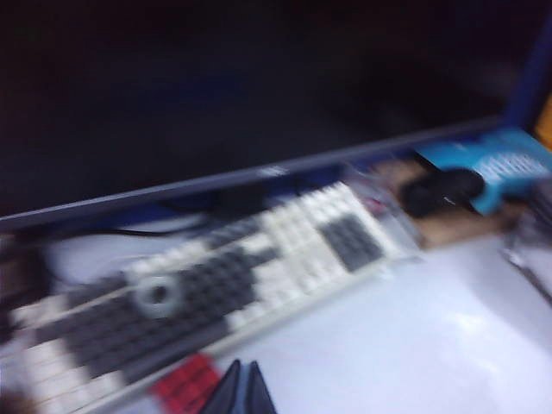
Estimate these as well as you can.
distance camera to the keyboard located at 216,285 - 47 centimetres
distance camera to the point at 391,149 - 45 centimetres
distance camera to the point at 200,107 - 33 centimetres
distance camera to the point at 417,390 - 42 centimetres
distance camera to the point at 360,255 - 49 centimetres
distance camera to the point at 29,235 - 43 centimetres
